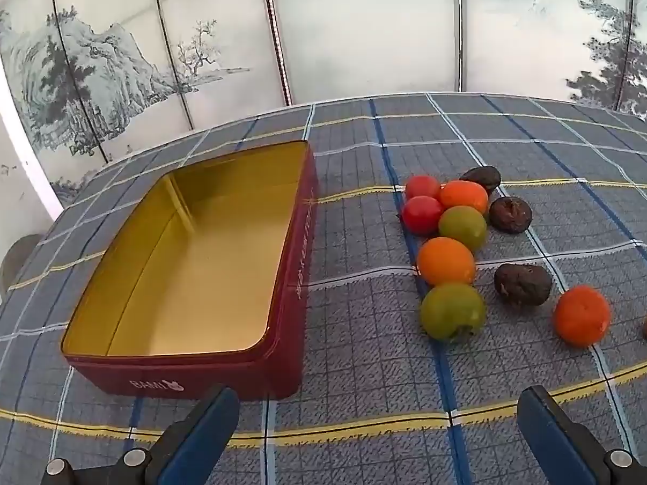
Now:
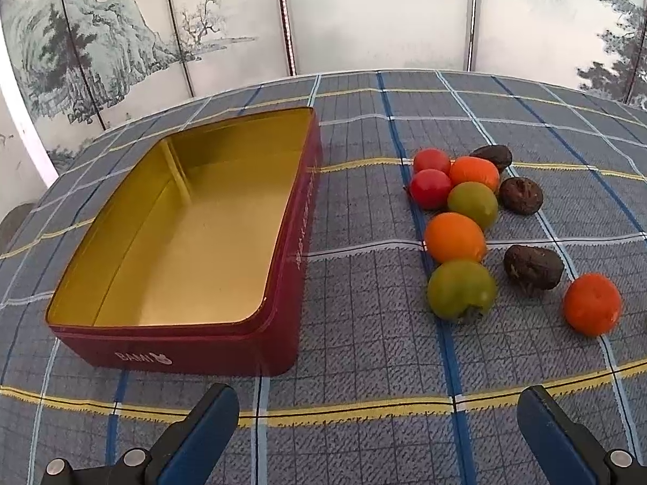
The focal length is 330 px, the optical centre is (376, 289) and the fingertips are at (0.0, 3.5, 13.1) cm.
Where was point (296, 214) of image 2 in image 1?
[295, 246]
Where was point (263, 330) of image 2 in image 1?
[268, 357]
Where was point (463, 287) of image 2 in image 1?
[452, 309]
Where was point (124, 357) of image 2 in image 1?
[138, 385]
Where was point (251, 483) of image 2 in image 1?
out of view
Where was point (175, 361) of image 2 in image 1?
[187, 388]
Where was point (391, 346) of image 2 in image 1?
[389, 367]
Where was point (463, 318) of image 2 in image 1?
[455, 338]
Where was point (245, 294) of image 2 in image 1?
[250, 323]
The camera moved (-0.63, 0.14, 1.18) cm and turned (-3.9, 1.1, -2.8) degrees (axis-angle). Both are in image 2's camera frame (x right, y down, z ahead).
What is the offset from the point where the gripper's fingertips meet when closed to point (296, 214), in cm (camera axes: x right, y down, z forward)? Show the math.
Match in image 1: (295, 246)
Lens distortion: small
With the camera's turn undone = (295, 246) rotated by (3.9, -1.1, 2.8) degrees = (290, 219)
Shift in x = 290 - 296 = -6 px, too small to triangulate
Depth ≈ 18.1 cm
Right of the camera ≈ -4.6 cm
Down from the camera ≈ -4.3 cm
Offset = (right, down, depth) - fingertips = (-4.6, -4.3, 18.1) - (0.0, 3.5, 13.1) = (-4.6, -7.8, 5.0) cm
Would closing now pinch that exact spot? no
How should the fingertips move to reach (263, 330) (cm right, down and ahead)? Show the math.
Match in image 1: (268, 357)
Lens distortion: small
With the camera's turn undone = (268, 357) rotated by (3.9, -1.1, 2.8) degrees = (260, 329)
Shift in x = 260 - 263 = -3 px, too small to triangulate
Depth ≈ 13.3 cm
Right of the camera ≈ -4.8 cm
Down from the camera ≈ 1.7 cm
Offset = (right, down, depth) - fingertips = (-4.8, 1.7, 13.3) - (0.0, 3.5, 13.1) = (-4.8, -1.8, 0.2) cm
Would closing now pinch that exact spot? maybe
